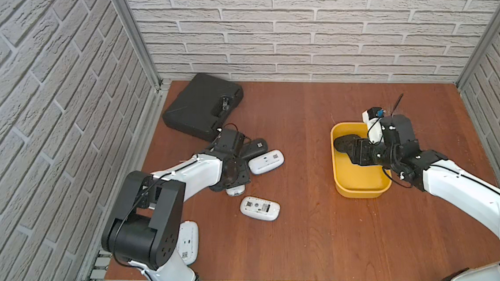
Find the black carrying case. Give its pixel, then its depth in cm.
(199, 110), 107.0 cm
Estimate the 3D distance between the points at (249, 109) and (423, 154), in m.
0.660
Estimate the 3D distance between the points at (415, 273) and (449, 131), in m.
0.503
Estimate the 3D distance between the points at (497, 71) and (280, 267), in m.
0.922
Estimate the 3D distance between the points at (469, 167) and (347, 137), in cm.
39.2
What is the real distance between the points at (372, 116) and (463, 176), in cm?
27.6
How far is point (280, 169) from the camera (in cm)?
99.1
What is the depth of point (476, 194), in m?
0.524
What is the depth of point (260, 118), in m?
1.125
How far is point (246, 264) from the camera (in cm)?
82.1
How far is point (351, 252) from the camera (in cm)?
84.2
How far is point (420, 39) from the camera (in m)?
1.119
